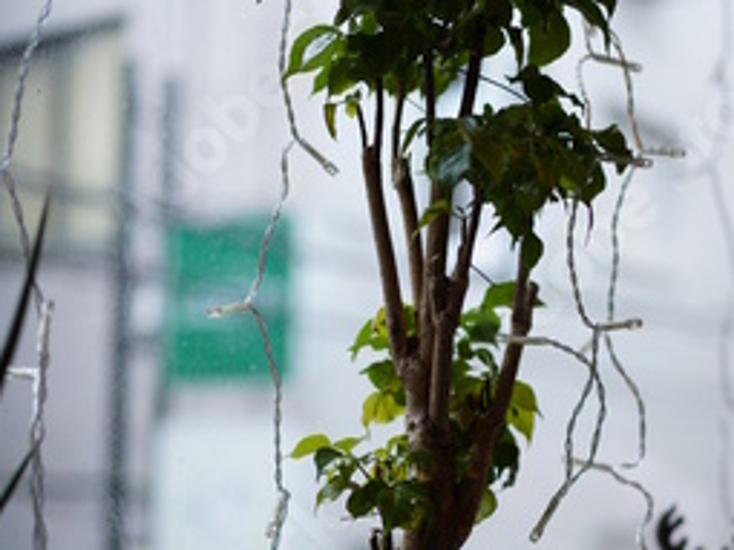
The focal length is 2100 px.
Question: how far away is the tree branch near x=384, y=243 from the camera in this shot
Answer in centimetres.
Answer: 82.1 cm

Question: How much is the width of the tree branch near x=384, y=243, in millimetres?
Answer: 7 mm

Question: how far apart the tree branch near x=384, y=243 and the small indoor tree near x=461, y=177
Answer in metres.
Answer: 0.071 m

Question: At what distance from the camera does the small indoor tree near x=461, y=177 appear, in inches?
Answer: 29.9 in

